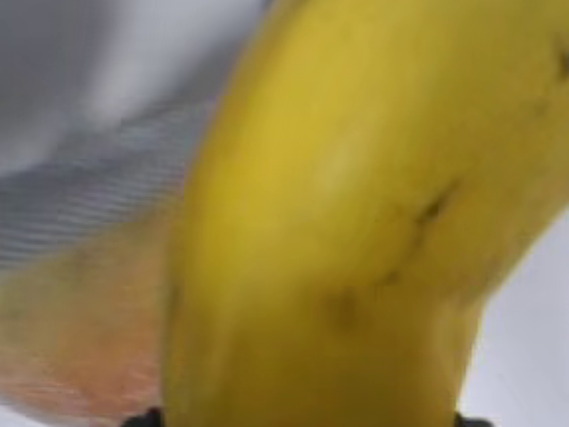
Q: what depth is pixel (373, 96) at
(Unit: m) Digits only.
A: 0.09
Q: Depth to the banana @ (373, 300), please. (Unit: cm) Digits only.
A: 9
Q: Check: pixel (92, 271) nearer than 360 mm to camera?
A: yes
